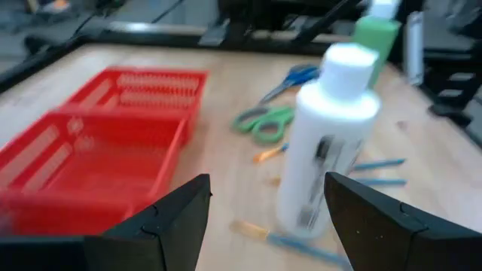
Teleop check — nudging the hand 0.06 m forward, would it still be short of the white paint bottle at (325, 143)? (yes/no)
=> no
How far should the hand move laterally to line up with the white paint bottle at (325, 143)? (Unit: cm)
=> Roughly 4.1 cm right.
